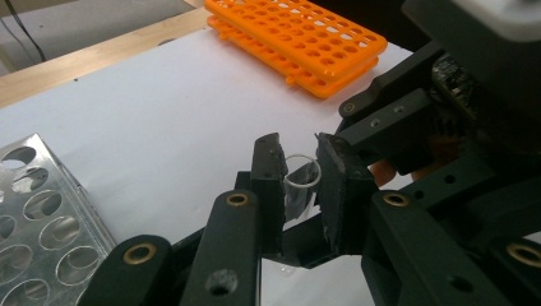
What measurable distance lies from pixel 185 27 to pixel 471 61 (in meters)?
0.500

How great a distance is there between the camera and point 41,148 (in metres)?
0.183

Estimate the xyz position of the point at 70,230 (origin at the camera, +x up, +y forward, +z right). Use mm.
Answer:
(-42, 150, -109)

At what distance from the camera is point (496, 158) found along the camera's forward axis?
82 millimetres

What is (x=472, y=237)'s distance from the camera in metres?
0.082

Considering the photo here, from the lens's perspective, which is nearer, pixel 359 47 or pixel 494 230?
pixel 494 230

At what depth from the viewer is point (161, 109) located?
318 mm

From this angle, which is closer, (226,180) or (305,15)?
(226,180)

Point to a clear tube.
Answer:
(301, 185)

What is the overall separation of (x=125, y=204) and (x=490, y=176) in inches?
9.92

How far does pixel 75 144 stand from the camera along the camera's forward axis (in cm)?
27.8

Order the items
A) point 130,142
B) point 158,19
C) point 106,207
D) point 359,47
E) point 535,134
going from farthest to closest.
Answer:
1. point 158,19
2. point 359,47
3. point 130,142
4. point 106,207
5. point 535,134

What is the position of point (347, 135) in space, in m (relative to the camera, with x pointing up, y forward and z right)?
(0.008, 0.123, 0.034)

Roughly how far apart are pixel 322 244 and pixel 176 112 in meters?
0.268

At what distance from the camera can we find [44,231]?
0.485 feet

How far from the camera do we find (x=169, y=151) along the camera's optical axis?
0.281 metres

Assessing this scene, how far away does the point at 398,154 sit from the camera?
0.124 metres

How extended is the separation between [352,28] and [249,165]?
0.240 metres
